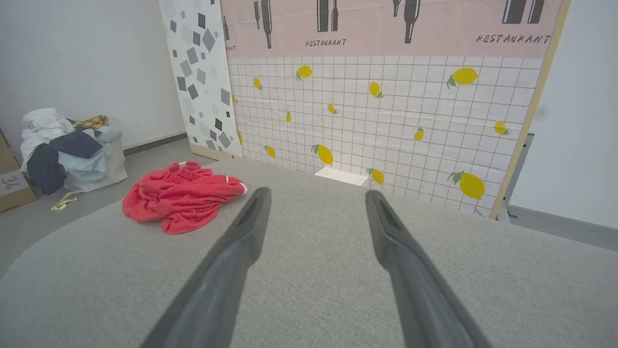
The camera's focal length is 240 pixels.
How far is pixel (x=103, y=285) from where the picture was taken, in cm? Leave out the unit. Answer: 30.1
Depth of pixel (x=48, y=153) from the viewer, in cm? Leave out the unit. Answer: 109.1
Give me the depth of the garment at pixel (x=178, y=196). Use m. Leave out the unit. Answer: 0.399
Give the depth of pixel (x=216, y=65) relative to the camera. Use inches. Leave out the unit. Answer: 50.0
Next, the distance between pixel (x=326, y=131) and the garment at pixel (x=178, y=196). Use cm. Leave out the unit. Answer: 76.3
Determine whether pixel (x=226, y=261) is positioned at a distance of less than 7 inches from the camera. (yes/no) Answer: Yes
